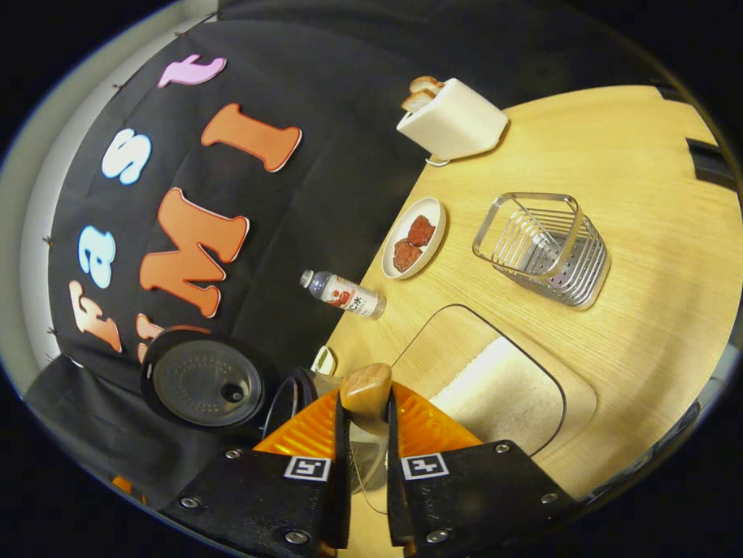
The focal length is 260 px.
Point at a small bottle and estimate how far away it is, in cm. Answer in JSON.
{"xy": [330, 288], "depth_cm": 51.9}
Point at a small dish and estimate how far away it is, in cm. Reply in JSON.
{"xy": [427, 209], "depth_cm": 55.4}
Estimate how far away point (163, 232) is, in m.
0.614
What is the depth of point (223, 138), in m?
0.584
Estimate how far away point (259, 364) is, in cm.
40.5
